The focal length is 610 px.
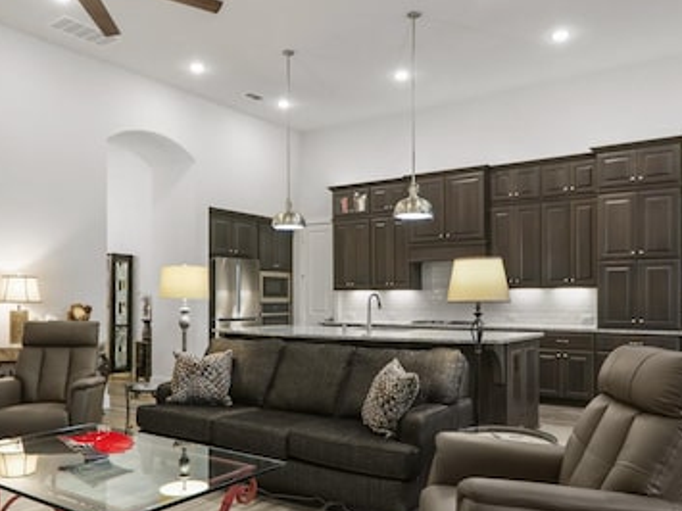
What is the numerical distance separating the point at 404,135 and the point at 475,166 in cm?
124

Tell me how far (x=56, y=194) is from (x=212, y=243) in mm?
2195

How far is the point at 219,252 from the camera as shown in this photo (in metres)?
8.06

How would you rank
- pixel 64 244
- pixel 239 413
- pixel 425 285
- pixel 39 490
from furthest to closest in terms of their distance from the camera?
pixel 425 285
pixel 64 244
pixel 239 413
pixel 39 490

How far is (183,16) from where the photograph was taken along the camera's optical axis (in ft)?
18.5

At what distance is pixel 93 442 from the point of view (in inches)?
119

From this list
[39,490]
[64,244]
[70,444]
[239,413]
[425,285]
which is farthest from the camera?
[425,285]

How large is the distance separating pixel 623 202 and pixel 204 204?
194 inches

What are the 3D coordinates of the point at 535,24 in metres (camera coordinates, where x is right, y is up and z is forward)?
(1.81, 2.15, 5.96)

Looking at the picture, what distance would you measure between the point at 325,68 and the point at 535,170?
106 inches

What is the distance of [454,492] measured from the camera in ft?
7.82

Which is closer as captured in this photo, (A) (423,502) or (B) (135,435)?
(A) (423,502)

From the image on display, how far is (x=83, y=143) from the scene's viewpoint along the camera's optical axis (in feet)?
21.2

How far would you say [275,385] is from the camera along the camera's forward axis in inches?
161

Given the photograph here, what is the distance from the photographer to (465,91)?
788 cm

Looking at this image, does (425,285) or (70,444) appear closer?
(70,444)

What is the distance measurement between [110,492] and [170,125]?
19.1 ft

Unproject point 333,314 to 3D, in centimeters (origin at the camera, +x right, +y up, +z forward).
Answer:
(-12, -88, 902)

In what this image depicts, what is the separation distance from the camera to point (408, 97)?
318 inches

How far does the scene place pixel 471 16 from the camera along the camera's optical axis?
5.76 meters

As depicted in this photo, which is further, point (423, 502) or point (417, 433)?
point (417, 433)

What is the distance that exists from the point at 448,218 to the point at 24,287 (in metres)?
4.91

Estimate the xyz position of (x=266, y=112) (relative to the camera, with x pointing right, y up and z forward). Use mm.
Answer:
(-1049, 1962, 8639)
